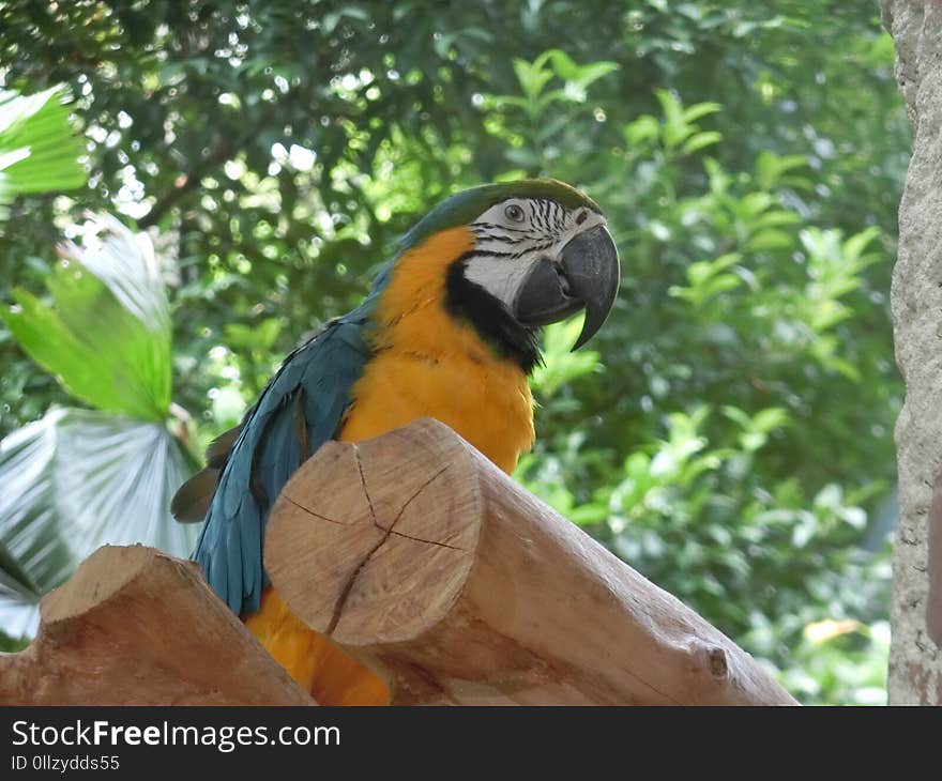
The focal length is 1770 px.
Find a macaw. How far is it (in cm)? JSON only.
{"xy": [403, 377], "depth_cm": 150.3}
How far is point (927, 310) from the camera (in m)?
1.33
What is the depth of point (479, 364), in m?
1.52
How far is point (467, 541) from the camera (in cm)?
107.2
